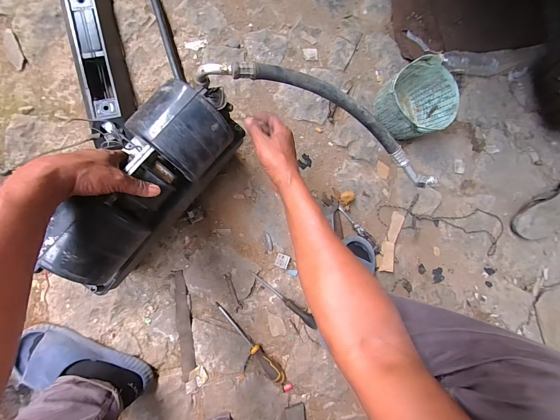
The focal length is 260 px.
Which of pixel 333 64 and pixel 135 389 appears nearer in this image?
pixel 135 389

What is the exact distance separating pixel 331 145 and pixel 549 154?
67.4 cm

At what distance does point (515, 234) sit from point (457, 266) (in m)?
0.200

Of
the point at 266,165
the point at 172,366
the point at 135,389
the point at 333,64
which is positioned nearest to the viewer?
the point at 266,165

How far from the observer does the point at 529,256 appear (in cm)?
79.2

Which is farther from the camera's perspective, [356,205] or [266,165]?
[356,205]

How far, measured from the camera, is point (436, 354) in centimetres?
32.0

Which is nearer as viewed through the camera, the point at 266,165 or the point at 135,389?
the point at 266,165

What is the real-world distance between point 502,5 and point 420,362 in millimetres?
1011

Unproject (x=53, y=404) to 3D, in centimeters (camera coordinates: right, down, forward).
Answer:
(-37.7, 32.4, 43.5)

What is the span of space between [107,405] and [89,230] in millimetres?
369

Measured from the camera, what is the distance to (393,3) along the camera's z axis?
750 millimetres

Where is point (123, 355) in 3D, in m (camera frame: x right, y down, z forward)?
(-0.352, 0.328, 0.587)

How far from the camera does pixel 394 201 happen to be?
75.3 cm

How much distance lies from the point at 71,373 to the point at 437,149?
3.421 feet

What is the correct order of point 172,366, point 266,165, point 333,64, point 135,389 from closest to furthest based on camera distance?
point 266,165 → point 135,389 → point 172,366 → point 333,64

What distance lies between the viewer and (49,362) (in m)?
0.524

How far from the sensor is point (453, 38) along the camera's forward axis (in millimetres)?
733

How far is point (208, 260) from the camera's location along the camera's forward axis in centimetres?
65.0

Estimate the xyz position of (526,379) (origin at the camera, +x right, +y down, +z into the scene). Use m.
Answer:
(0.215, 0.148, 0.228)

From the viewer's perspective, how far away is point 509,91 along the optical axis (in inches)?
31.21

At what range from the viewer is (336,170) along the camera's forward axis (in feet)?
2.388

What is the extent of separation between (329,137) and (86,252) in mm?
602
